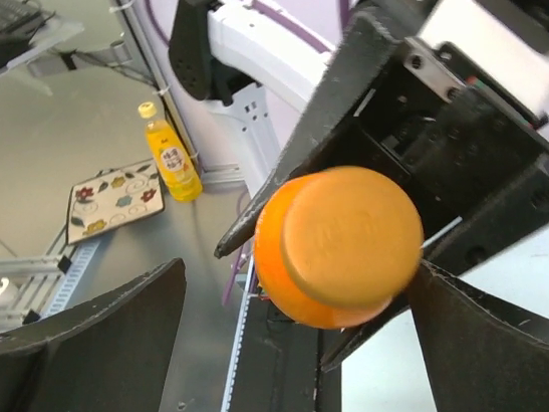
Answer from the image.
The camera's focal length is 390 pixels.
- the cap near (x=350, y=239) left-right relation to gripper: right
